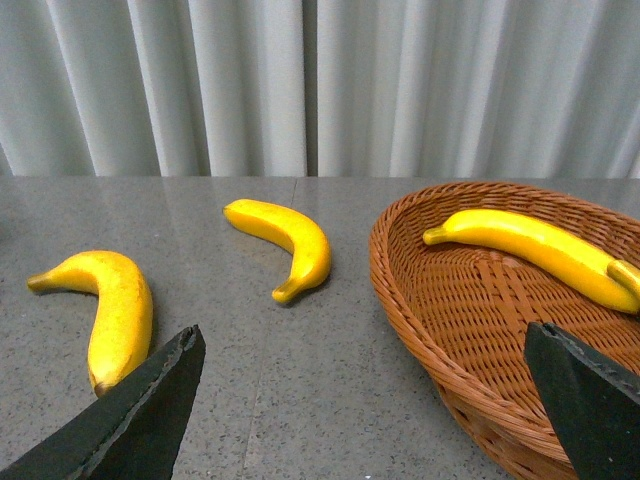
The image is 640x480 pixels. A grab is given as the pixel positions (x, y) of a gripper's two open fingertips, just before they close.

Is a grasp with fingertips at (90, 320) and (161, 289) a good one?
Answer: Yes

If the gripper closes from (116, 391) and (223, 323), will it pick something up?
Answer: No

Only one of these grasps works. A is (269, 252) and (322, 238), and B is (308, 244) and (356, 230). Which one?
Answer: A

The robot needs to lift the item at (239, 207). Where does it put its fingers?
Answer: [[256, 249], [331, 239]]

